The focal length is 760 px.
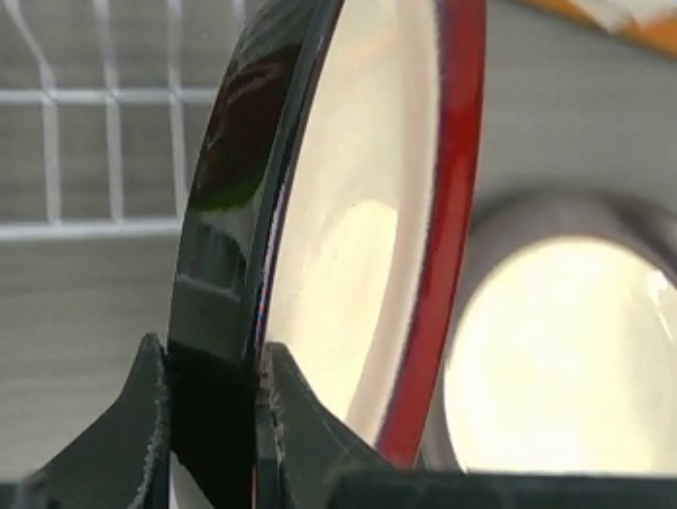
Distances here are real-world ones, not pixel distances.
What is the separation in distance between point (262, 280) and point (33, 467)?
0.283 meters

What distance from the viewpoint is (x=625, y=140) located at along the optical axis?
486 mm

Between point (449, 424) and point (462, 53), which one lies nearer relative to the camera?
point (462, 53)

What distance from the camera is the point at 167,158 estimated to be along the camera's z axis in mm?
381

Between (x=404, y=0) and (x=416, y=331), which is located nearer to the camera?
(x=404, y=0)

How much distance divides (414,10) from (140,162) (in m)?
0.201

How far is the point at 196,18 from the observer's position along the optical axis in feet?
1.294

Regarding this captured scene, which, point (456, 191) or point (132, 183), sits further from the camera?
point (132, 183)

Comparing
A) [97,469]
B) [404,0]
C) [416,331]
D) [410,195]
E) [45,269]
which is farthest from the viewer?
[45,269]

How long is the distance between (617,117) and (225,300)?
16.69 inches

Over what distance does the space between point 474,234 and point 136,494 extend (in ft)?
1.182

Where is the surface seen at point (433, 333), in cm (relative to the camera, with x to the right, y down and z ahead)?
(3.4, 2.9, 28.6)

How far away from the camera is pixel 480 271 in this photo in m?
0.412

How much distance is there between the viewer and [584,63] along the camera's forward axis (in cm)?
48.1

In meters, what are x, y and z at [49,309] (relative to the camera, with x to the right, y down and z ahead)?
(-0.139, 0.027, 0.353)

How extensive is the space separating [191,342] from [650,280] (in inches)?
14.82

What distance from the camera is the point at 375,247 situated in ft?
0.782

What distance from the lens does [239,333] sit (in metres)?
0.112

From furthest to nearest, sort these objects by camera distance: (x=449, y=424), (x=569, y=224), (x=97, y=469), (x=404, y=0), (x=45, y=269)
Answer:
1. (x=569, y=224)
2. (x=449, y=424)
3. (x=45, y=269)
4. (x=404, y=0)
5. (x=97, y=469)

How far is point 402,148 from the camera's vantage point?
24.1 cm

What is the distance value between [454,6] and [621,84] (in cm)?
29.5

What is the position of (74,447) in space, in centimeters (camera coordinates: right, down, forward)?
(-3.1, 2.3, 8.6)

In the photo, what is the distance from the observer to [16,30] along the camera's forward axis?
14.16 inches
